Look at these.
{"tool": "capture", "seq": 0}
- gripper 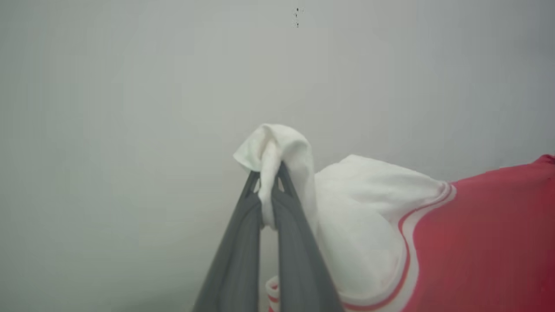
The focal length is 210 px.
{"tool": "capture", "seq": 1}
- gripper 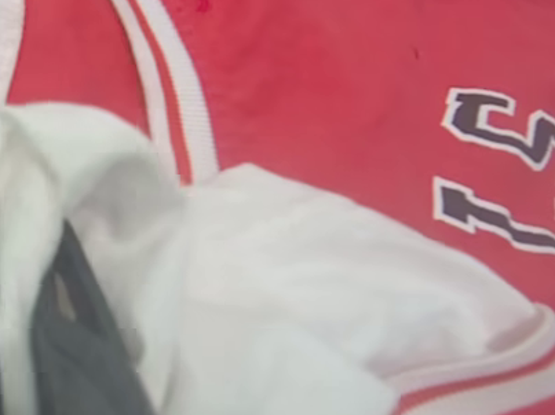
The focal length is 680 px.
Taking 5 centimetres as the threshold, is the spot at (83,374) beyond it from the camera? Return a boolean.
True
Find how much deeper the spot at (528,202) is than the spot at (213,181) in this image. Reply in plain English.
The extra depth of the spot at (528,202) over the spot at (213,181) is 7.0 centimetres.
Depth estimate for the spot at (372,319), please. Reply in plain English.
Along the camera's viewing axis, the spot at (372,319) is 13.7 centimetres out.
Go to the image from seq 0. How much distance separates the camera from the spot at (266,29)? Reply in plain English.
Looking through the camera, the spot at (266,29) is about 40.4 centimetres away.
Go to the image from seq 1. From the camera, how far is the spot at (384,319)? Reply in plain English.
The camera sees the spot at (384,319) at a depth of 13.8 centimetres.
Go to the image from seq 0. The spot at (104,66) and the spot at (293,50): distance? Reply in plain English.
The direct distance between the spot at (104,66) and the spot at (293,50) works out to 33.5 centimetres.
